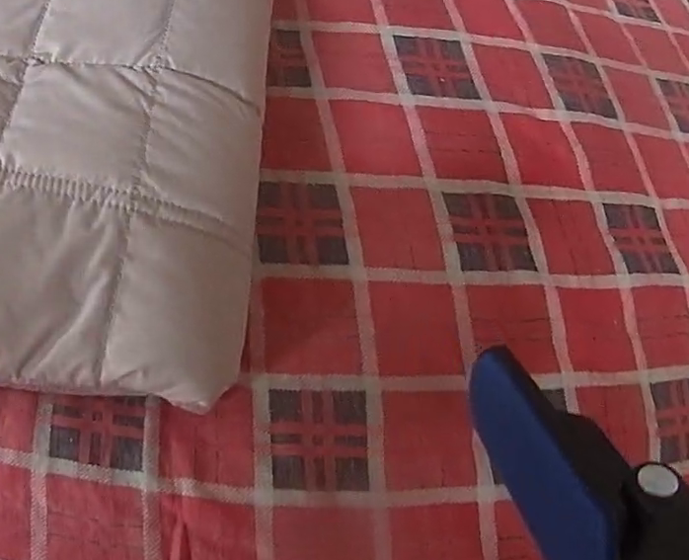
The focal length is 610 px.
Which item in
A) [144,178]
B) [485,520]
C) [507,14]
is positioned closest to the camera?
[144,178]

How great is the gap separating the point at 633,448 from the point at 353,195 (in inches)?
7.39

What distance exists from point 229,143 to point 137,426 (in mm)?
119

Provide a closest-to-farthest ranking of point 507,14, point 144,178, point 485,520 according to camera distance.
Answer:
point 144,178 → point 485,520 → point 507,14

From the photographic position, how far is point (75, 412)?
0.229m

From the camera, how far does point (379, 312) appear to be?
0.890 ft

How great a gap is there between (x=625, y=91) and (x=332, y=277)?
0.233 meters

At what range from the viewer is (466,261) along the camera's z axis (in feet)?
0.942

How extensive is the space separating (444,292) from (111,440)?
0.159 m

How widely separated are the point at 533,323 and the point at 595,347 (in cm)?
3.6

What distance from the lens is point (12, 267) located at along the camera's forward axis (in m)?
0.176

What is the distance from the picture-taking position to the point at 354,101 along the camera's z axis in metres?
0.310

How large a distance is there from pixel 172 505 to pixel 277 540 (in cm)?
4.4

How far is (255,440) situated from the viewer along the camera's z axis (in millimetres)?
241

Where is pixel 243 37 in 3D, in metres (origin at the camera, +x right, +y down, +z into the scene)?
(-0.040, -0.100, 0.235)

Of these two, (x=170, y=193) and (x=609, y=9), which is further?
(x=609, y=9)

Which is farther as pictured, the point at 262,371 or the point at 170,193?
the point at 262,371

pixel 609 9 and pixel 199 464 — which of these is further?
pixel 609 9

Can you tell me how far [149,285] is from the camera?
0.191 meters

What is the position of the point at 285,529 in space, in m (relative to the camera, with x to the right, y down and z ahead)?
(-0.020, 0.101, 0.230)

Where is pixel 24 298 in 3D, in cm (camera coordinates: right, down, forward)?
(-10.2, 0.8, 17.7)

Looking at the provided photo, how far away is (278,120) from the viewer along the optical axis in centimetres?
29.8

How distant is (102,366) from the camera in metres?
0.187
